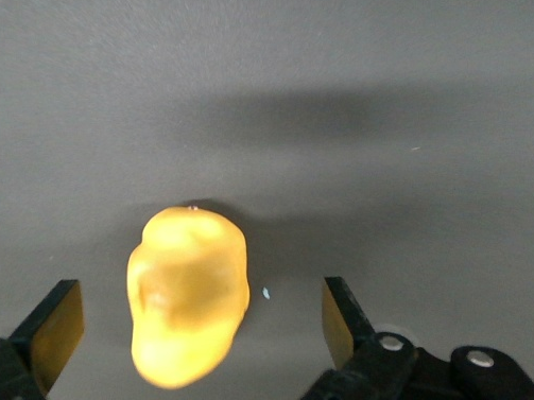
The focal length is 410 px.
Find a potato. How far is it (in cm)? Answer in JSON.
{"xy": [187, 310], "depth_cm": 18.8}
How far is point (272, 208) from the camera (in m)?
0.234
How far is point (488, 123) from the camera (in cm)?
22.0
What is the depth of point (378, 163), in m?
0.226
